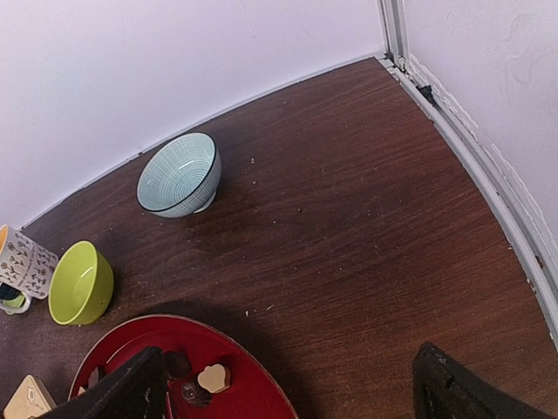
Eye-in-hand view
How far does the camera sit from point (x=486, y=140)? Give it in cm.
29.5 cm from the camera.

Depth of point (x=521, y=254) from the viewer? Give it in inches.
Around 8.0 in.

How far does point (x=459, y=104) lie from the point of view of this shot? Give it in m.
The camera is 0.330 m from point (x=459, y=104).

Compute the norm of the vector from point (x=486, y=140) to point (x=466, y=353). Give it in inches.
Close to 9.8 in.

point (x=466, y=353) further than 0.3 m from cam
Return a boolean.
False

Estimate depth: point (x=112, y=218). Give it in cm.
Approximately 41.1 cm.

